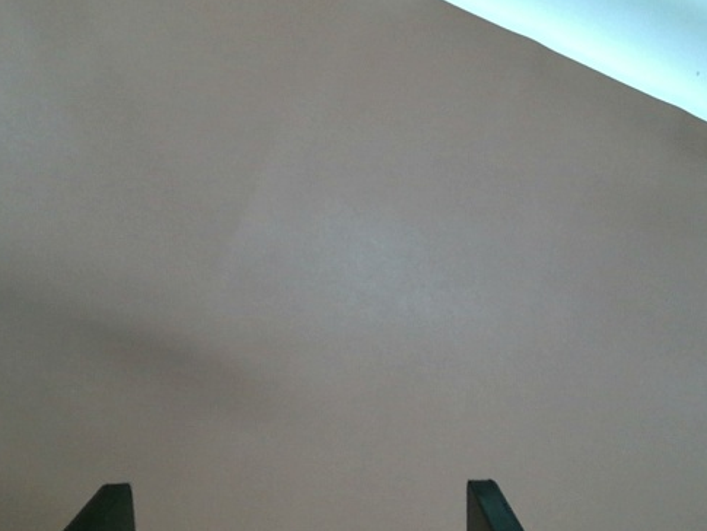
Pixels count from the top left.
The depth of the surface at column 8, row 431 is 0.572 m.
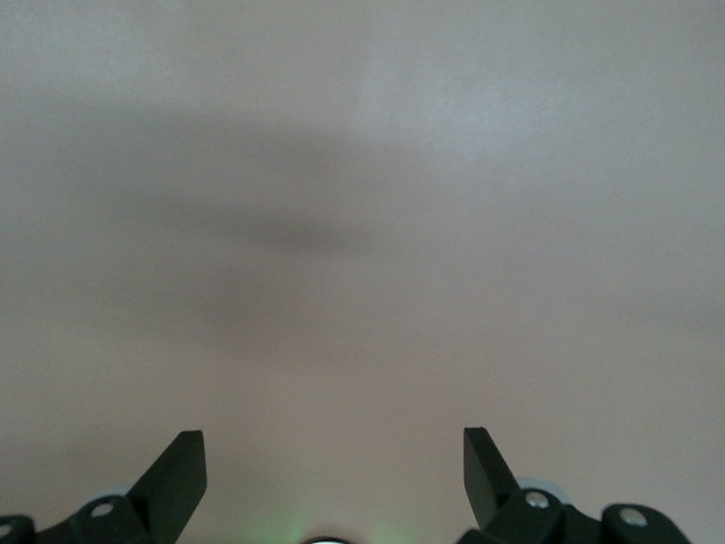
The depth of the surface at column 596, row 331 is 0.570 m.
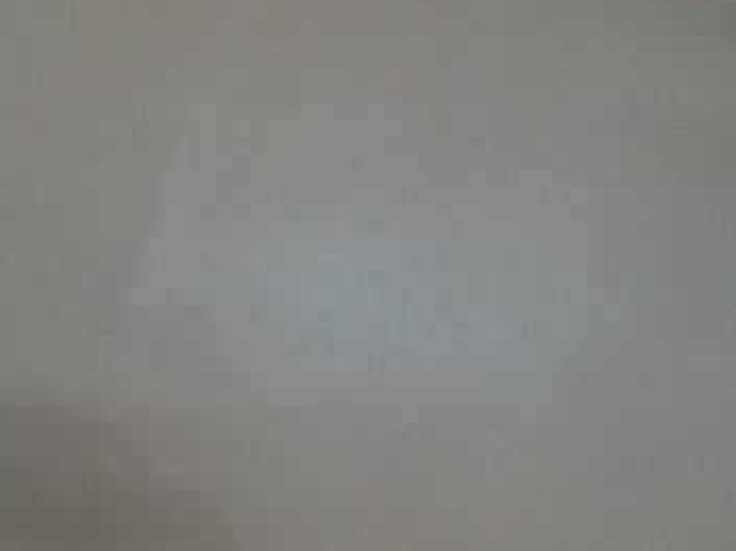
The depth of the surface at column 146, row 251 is 0.601 m.
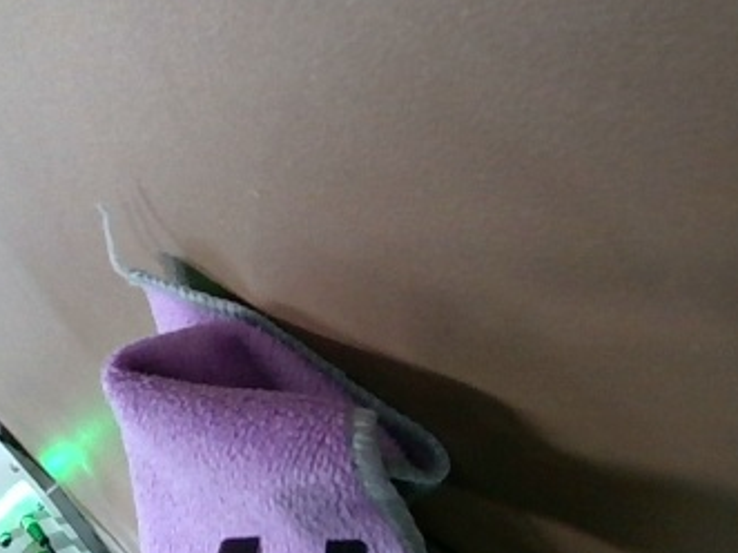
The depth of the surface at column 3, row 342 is 0.568 m.
